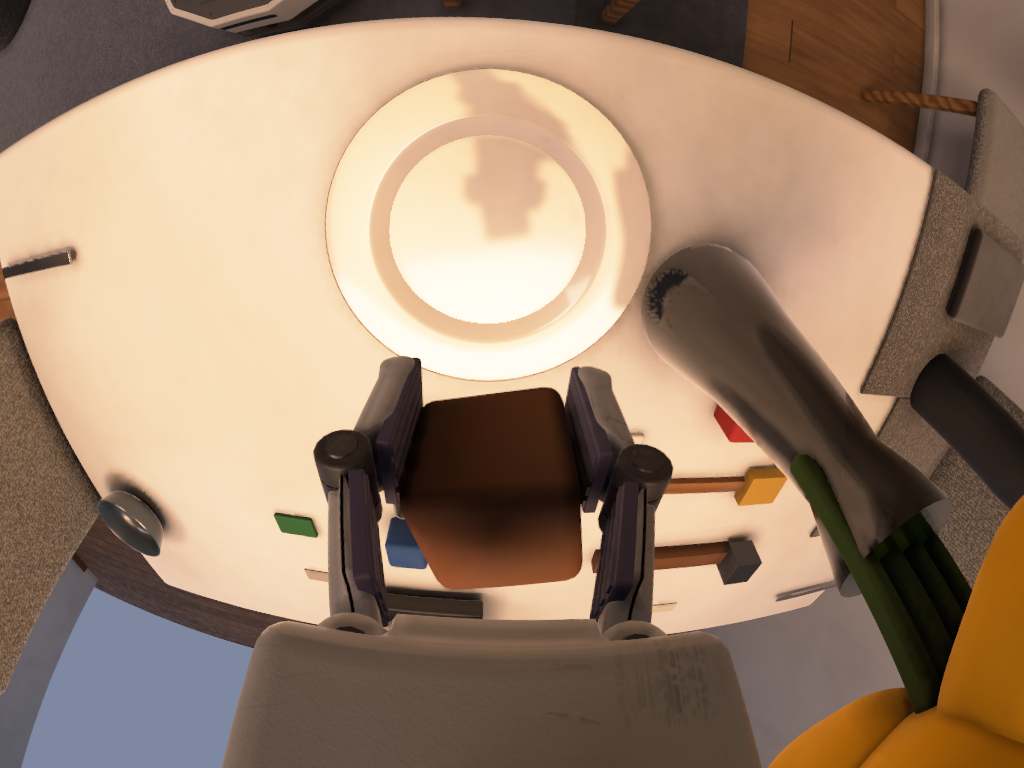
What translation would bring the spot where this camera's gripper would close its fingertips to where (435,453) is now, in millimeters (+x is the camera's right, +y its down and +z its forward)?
(-16, 10, -16)

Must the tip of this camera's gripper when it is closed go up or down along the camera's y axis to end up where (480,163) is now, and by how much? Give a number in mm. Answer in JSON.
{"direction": "up", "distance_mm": 176}

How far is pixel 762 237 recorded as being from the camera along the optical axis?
12.78 inches

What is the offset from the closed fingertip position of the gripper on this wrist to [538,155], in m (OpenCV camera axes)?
(0.026, -0.181, 0.152)

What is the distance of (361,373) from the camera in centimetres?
39.4

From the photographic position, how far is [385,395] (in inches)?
4.62

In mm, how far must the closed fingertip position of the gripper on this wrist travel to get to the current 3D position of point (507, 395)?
8

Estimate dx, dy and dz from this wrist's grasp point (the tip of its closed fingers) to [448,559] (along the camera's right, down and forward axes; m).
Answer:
(-0.013, 0.043, -0.017)

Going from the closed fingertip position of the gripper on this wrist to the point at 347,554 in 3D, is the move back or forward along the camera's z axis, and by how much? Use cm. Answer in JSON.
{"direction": "back", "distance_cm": 6.2}

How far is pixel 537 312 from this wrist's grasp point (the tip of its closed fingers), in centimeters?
23.5

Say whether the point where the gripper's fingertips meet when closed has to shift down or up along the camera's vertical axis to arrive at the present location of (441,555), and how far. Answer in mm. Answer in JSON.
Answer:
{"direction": "down", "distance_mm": 41}

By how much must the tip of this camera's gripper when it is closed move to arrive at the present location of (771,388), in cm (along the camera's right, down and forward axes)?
(15.5, -0.7, 7.7)

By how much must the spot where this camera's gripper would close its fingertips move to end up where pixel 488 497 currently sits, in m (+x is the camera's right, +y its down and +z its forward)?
(0.000, 0.019, -0.030)

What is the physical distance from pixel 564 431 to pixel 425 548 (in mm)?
54

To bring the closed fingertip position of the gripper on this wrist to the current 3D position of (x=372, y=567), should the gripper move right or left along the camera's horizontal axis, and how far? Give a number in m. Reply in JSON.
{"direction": "left", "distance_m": 0.021}

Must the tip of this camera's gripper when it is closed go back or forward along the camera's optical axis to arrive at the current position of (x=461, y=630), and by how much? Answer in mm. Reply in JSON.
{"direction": "back", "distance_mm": 81}

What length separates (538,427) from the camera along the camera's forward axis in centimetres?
12.4

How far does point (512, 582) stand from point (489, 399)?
0.199ft

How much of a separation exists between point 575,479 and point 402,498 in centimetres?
4.7

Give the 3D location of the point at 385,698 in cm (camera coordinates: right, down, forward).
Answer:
(-1.6, 3.9, 4.1)
